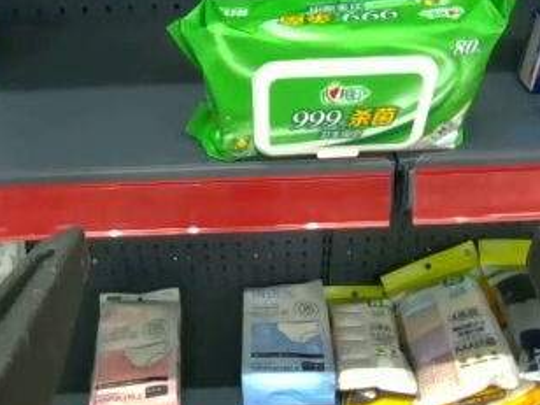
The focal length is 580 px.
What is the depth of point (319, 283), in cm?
82.4
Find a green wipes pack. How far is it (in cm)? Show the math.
Position in the image: (342, 69)
Edges: (206, 80), (485, 59)
Apparent span = sqrt((485 - 206)**2 + (80 - 59)**2) = 280 px
True span ~ 16.7 cm
Depth = focal length * true span / apparent span = 580 * 16.7 / 280 = 34.6 cm
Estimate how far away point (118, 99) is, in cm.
47.8
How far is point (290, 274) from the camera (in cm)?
83.9
